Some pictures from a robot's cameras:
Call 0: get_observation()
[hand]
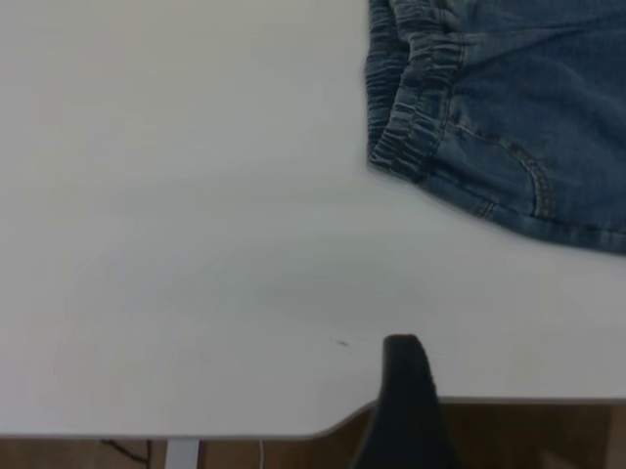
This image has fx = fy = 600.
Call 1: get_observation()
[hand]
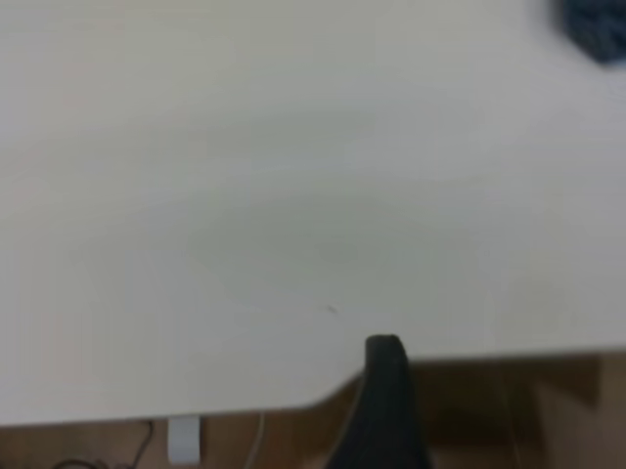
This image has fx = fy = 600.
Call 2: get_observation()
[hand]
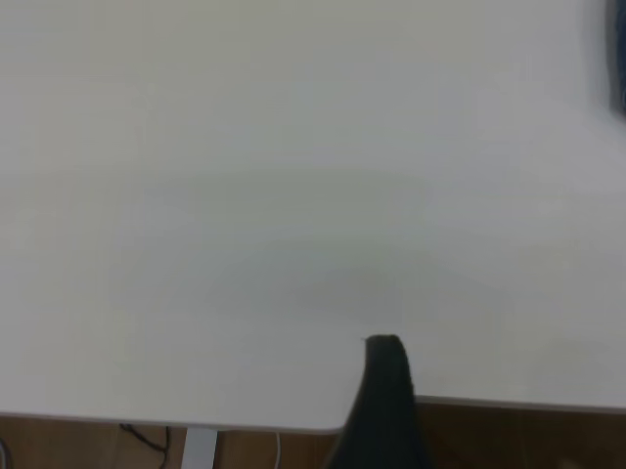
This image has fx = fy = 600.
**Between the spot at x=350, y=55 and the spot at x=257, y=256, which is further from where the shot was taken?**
the spot at x=350, y=55

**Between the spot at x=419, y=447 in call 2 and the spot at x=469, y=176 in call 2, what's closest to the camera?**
the spot at x=419, y=447 in call 2

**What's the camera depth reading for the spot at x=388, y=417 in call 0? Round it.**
~9 centimetres

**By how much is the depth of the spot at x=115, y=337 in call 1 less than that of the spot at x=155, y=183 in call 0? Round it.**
8 centimetres

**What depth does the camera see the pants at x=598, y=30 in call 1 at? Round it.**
~45 centimetres

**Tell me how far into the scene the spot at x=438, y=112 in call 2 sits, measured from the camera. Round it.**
~47 centimetres

